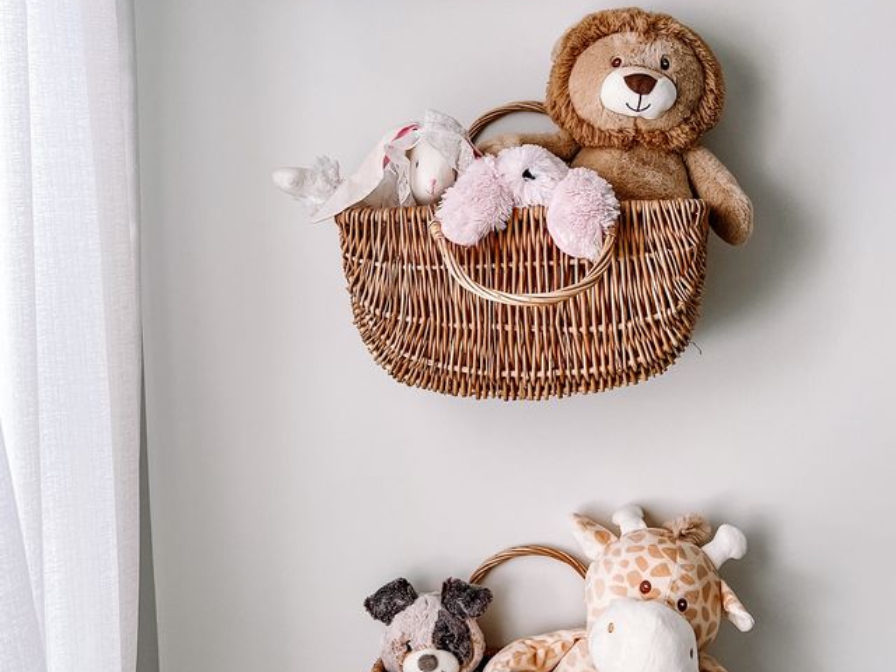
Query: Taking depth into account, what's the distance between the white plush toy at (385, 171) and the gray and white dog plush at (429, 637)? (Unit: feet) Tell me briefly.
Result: Around 1.7 ft.
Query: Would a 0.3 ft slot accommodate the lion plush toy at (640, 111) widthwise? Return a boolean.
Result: false
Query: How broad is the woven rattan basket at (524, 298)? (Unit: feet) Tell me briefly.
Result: It measures about 1.2 ft.
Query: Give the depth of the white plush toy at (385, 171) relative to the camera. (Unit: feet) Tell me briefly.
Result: Its depth is about 5.3 ft.
